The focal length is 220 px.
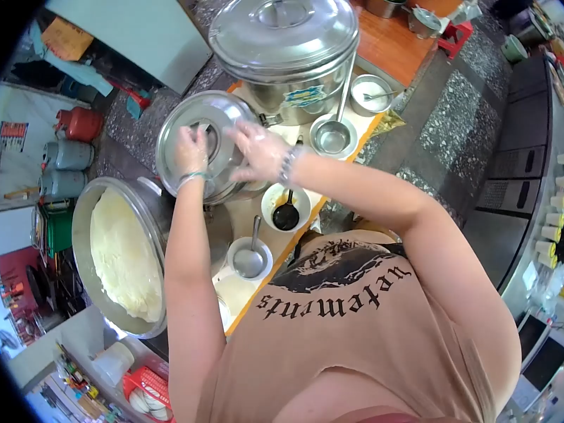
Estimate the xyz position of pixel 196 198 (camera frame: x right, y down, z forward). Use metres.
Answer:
(-0.158, -0.024, 0.381)

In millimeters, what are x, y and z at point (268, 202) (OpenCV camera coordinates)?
(-50, -33, 781)

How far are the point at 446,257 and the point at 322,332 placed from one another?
6.40 inches

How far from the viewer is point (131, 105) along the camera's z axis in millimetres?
1426

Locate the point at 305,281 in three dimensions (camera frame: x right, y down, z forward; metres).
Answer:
(0.030, 0.092, 0.272)

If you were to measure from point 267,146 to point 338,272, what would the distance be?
0.225 m

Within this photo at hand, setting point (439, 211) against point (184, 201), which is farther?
point (184, 201)

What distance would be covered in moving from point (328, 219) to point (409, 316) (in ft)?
4.082

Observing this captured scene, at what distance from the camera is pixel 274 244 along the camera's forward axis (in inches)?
34.59

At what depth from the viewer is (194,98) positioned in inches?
17.72

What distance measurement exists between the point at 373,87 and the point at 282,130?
1.314 ft

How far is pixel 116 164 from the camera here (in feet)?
5.218

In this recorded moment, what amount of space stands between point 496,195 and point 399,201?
144.1 cm

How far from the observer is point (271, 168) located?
343mm

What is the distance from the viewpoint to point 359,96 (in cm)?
70.3

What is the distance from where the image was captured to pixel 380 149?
1324mm

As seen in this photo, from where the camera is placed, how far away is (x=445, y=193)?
1273mm

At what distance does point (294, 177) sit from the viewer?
334mm

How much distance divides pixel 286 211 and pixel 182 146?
0.457m
